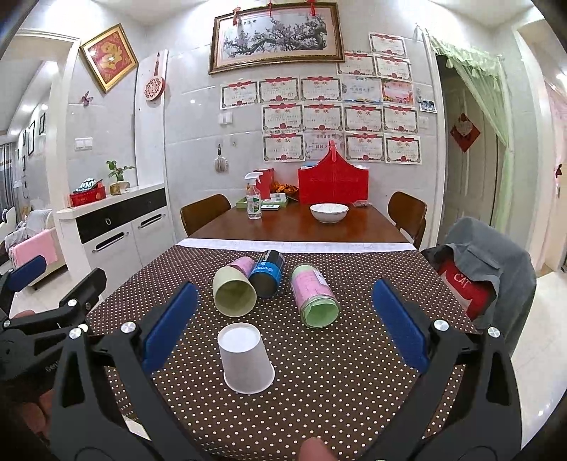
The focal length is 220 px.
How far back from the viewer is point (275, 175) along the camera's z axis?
1468mm

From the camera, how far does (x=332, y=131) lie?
1.330 m

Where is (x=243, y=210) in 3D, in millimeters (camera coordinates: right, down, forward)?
(-225, -44, 1166)

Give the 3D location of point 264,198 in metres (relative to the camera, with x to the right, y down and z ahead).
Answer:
(-0.128, -0.131, 1.364)

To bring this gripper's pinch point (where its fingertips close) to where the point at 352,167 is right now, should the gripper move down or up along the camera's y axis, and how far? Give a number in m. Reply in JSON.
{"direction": "up", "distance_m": 0.331}

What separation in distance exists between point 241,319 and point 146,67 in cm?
211.2

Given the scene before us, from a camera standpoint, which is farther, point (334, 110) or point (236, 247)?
point (334, 110)

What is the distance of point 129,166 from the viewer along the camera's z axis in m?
1.354

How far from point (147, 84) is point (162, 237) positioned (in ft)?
4.286

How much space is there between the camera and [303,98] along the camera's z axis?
4.235 feet

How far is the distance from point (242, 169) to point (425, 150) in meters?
1.320

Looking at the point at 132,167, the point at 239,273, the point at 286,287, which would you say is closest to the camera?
the point at 239,273

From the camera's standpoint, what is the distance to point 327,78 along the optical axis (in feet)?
4.017

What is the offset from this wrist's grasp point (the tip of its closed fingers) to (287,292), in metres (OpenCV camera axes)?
(0.005, 0.124, 0.333)

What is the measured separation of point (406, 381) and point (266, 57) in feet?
5.627

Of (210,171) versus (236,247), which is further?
(210,171)

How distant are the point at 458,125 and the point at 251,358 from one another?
2675 mm

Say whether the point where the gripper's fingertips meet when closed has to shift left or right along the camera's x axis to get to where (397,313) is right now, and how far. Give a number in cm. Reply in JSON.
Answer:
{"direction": "right", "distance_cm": 4.9}

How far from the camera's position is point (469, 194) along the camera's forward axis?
168.7 centimetres

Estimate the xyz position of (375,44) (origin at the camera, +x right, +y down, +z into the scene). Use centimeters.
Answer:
(64.4, -123.8, 107.5)

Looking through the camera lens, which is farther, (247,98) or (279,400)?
(247,98)

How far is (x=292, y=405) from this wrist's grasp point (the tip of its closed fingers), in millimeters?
214

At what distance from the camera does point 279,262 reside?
0.487m

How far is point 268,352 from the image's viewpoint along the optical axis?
0.976ft

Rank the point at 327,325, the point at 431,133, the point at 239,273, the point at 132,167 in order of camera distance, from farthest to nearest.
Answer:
the point at 132,167 → the point at 431,133 → the point at 239,273 → the point at 327,325

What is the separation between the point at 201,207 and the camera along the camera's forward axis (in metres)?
1.096

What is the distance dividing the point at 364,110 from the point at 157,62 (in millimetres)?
1731
